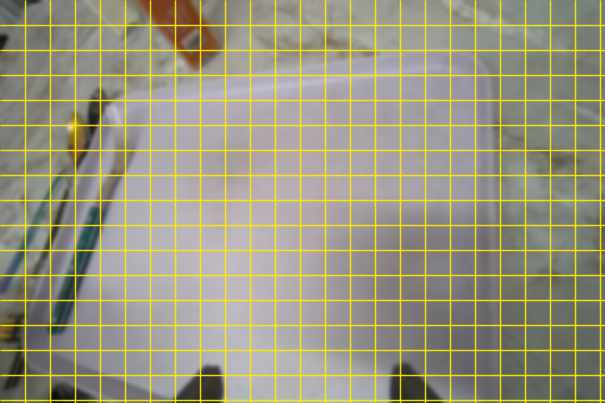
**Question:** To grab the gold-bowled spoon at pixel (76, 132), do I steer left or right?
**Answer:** Left.

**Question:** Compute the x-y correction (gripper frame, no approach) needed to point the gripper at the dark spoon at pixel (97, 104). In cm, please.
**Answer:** 24.6 cm to the left, 7.1 cm up.

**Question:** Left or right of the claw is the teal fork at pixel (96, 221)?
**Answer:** Left.

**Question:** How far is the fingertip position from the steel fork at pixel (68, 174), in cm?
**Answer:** 36.8 cm.

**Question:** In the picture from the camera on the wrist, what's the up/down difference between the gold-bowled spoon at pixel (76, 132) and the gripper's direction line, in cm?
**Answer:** 4.3 cm up.

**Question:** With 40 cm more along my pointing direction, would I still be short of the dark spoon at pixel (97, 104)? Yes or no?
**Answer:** No.

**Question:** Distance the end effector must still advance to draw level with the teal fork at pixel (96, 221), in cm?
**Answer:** 17.4 cm.

